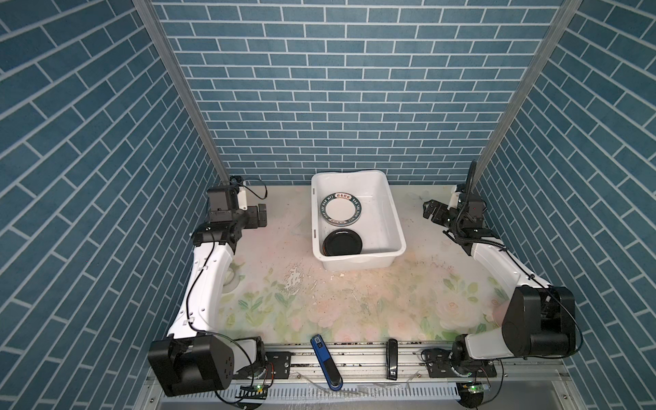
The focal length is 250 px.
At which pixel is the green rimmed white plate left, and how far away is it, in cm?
(339, 209), 111.7 cm
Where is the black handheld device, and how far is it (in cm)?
(392, 346), 75.0 cm
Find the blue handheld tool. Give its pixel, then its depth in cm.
(333, 379), 68.0 cm
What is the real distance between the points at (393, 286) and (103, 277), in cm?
82.8
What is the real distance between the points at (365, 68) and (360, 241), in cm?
62.0
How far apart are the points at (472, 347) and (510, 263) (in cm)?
26.0
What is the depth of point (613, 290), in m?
0.613
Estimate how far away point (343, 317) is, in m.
0.845
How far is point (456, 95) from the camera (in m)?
0.927
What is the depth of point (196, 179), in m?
0.988
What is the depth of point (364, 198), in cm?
117.1
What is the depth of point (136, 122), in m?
0.696
